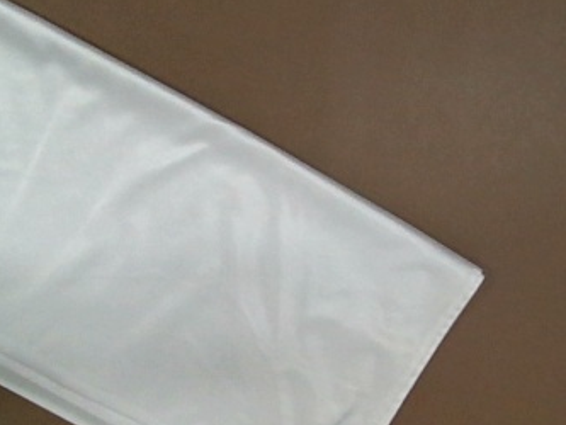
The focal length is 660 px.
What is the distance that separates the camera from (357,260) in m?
0.66

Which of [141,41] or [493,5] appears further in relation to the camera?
[141,41]

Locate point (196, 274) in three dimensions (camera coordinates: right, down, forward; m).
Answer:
(-0.087, 0.065, 0.687)

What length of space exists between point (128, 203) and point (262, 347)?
0.20 m

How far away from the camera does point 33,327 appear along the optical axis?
71.3 cm

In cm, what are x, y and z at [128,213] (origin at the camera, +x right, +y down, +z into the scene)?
(-15.6, 0.2, 69.3)

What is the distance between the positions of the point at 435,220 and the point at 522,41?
0.19 metres

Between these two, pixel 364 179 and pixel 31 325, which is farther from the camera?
pixel 31 325

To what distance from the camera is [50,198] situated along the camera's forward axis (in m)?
0.70

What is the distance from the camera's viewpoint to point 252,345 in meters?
0.68

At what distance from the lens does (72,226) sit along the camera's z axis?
2.303 ft

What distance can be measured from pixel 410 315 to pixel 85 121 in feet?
1.25

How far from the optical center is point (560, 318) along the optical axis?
64.1 centimetres

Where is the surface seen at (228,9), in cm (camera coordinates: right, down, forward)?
(-5.1, -19.7, 66.9)

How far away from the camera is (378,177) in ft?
2.16

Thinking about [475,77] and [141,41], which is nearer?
[475,77]

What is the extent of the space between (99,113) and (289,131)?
0.630ft

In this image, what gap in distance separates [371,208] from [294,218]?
7.8 cm

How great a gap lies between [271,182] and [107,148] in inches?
6.63

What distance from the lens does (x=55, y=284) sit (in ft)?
2.32

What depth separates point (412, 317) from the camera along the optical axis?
0.66 metres
